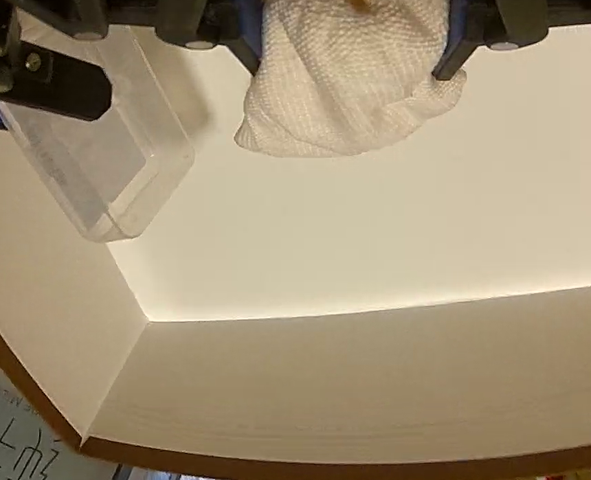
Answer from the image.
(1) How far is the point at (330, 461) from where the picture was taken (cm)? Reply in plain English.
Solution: Looks like 22.7 centimetres.
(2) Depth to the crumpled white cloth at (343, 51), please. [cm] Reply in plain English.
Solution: Maybe 11.4 centimetres.
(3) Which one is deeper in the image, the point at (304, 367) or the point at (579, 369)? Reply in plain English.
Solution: The point at (304, 367) is further away.
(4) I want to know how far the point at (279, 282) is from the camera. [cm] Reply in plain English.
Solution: Close to 31.0 centimetres.
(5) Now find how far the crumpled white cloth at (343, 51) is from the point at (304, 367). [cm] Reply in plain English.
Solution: Just about 20.3 centimetres.
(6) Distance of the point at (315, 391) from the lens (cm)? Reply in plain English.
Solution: Estimated at 26.6 centimetres.
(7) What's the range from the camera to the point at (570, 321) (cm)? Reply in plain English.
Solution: 24.6 centimetres.
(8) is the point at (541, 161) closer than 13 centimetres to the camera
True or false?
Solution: False.
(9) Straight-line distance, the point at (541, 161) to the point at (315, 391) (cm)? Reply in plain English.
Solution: It comes to 16.6 centimetres.
